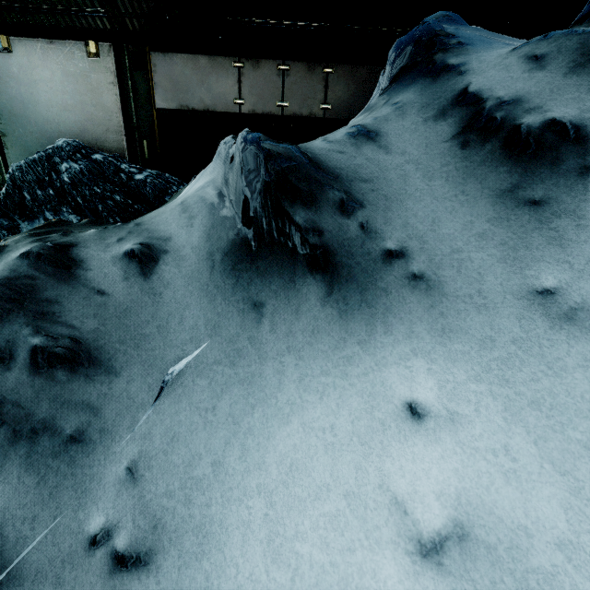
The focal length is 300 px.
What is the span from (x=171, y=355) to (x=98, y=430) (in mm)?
378

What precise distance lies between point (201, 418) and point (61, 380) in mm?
652

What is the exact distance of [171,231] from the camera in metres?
1.77

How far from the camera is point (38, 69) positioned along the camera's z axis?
3492mm

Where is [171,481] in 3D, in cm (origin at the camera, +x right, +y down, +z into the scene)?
(-43, 64, 102)

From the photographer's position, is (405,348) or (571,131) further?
(571,131)

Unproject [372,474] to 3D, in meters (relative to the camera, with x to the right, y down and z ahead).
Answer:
(0.22, 0.51, 0.83)

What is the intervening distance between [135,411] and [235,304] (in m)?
0.59

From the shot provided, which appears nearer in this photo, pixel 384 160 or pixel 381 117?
pixel 384 160

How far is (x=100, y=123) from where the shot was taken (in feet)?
12.1

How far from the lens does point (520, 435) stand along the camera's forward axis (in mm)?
759

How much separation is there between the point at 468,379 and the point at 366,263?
0.56m

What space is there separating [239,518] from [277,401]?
1.18 feet

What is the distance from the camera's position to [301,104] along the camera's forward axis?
12.0 ft

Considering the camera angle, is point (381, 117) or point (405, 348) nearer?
point (405, 348)

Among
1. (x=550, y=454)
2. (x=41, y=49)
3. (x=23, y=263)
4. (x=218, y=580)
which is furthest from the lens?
(x=41, y=49)

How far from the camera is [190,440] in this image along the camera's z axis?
109 centimetres

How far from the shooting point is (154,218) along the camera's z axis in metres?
1.92

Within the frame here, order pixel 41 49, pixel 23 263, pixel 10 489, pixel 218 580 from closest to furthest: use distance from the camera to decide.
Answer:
pixel 218 580 < pixel 10 489 < pixel 23 263 < pixel 41 49

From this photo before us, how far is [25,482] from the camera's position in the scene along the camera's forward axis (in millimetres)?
1062

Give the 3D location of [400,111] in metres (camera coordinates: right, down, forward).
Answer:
(0.59, -1.03, 1.65)

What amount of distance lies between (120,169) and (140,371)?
2678 millimetres

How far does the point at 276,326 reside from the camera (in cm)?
126
